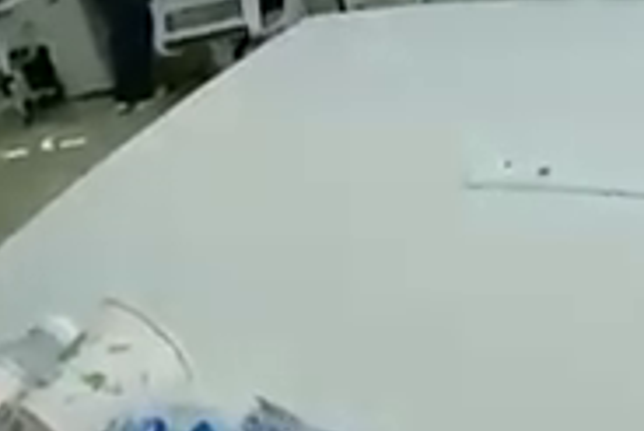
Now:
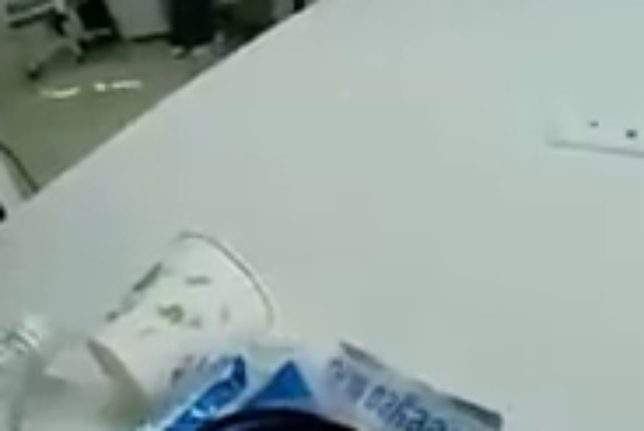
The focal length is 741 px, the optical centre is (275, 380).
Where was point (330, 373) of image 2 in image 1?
[244, 430]
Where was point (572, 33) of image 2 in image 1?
[492, 72]
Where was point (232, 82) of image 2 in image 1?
[156, 148]
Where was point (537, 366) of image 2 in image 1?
[448, 408]
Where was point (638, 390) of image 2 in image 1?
[547, 425]
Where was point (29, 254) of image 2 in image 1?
out of view
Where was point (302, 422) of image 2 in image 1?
out of view
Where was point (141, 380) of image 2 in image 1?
out of view
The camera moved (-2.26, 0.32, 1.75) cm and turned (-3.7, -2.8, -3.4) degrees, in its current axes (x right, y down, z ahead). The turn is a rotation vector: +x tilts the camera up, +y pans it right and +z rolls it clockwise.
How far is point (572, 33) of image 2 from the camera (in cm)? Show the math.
Same point in image 1: (492, 72)
Lens distortion: too large to triangulate
Depth ≈ 67.4 cm
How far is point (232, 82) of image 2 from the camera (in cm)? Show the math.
Same point in image 1: (156, 148)
Lens distortion: too large to triangulate
Depth ≈ 77.8 cm
